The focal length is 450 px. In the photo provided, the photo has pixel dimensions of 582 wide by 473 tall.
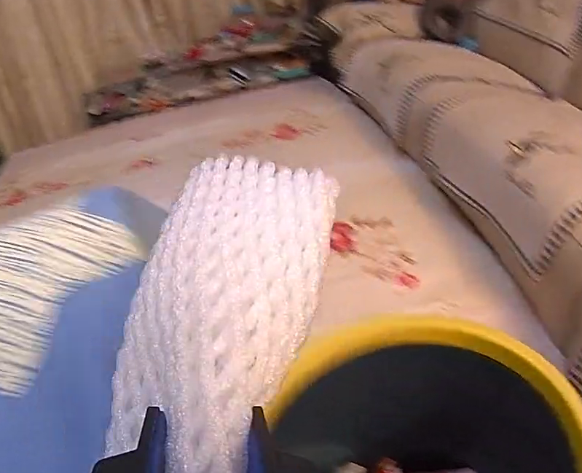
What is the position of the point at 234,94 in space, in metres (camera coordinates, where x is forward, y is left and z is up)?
(2.244, 0.268, 0.744)

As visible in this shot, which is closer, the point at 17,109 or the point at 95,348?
the point at 95,348

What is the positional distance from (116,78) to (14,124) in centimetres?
71.6

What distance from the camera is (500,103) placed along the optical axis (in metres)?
1.124

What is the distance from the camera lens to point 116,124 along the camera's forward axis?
220.2cm

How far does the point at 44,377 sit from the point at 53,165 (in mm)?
2014

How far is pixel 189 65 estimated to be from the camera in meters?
2.281

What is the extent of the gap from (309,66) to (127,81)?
1023mm

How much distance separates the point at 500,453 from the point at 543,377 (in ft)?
0.269

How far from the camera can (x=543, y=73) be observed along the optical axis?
1.357 metres

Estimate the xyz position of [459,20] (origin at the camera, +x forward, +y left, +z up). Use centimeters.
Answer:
(172.0, -77.2, 96.1)

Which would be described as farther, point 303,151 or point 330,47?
point 330,47

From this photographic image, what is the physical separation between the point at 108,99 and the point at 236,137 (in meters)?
1.030

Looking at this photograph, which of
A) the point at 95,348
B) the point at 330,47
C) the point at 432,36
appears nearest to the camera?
the point at 95,348

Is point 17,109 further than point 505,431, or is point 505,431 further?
point 17,109

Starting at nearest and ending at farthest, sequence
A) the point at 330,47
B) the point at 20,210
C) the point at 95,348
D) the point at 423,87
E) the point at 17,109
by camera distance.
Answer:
the point at 95,348 → the point at 423,87 → the point at 20,210 → the point at 330,47 → the point at 17,109

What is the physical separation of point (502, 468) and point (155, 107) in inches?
91.01

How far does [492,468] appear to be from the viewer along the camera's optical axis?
11.82 inches

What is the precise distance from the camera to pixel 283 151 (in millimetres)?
1620

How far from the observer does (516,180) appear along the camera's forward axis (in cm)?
88.4

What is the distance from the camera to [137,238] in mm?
313

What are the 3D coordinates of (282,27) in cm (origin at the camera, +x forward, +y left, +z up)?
(238.4, 0.1, 120.3)

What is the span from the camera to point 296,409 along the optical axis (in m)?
0.274
